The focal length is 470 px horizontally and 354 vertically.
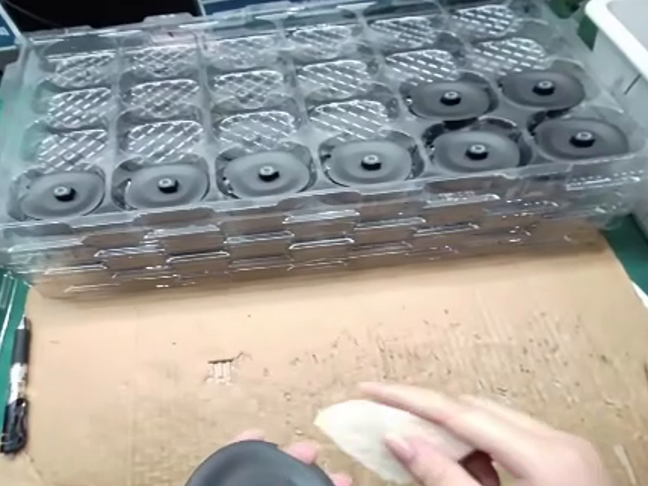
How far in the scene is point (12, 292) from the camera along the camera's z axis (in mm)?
383

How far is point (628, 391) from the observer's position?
13.21 inches

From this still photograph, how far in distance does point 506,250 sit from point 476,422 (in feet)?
0.902

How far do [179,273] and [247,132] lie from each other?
6.54 inches

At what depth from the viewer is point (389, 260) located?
0.411 metres

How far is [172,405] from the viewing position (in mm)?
320

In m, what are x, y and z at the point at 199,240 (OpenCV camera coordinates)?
(-0.092, -0.002, 0.341)

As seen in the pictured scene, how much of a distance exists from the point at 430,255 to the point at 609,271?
0.145m

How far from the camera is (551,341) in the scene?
0.360 meters

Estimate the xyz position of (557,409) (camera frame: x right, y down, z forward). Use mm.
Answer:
(164, 157, 326)

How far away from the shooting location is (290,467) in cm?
18.4

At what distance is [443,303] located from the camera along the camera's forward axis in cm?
38.2

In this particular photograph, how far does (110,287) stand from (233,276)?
0.345 ft

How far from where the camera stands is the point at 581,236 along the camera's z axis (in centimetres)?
42.1

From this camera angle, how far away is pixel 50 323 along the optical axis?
364 mm

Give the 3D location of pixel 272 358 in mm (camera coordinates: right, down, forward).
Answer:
(-40, 118, 346)

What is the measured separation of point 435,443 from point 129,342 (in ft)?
0.870
